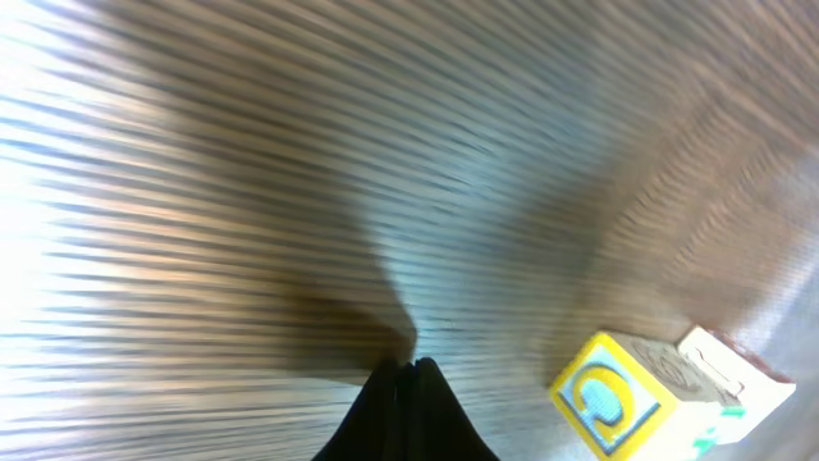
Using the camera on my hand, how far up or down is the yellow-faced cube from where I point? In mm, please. down 23
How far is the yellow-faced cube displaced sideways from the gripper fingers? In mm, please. right 66
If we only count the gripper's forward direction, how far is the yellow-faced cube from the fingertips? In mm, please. 12
